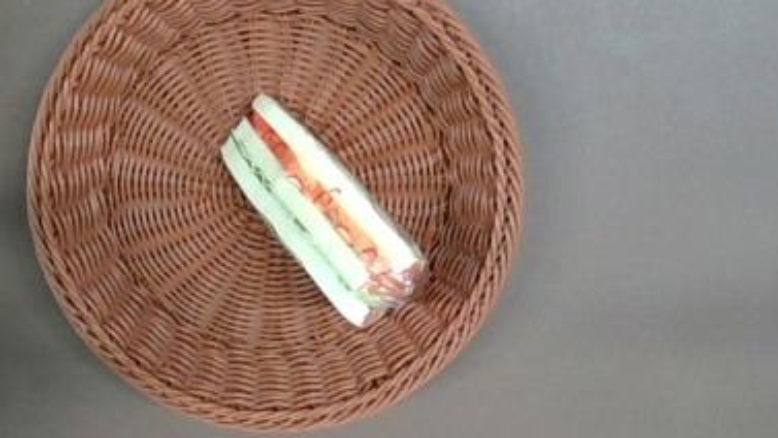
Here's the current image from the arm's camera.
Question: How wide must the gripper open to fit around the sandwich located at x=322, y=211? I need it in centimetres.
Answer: Close to 5.3 cm.

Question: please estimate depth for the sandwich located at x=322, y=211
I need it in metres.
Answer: Approximately 0.432 m.

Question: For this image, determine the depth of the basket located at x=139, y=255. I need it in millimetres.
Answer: 527 mm from the camera.

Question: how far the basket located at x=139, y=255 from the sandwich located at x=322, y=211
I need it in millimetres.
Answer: Just about 152 mm.

